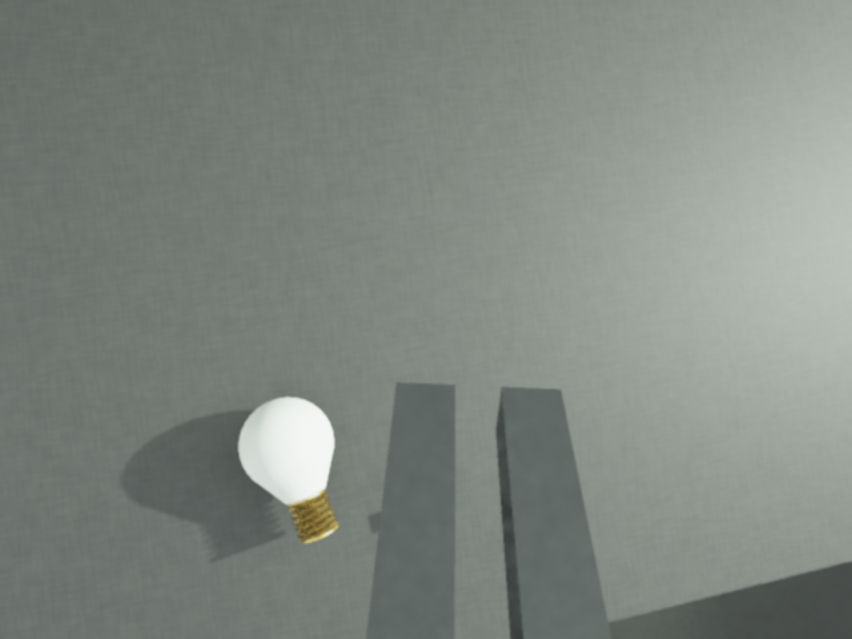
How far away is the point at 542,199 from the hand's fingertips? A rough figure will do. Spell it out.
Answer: three hundred twenty-two millimetres
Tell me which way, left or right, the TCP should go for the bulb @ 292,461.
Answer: left
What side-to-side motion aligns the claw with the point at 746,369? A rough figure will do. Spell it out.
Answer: two hundred twenty-three millimetres right
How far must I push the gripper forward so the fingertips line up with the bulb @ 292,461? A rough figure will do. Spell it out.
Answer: one hundred fourteen millimetres
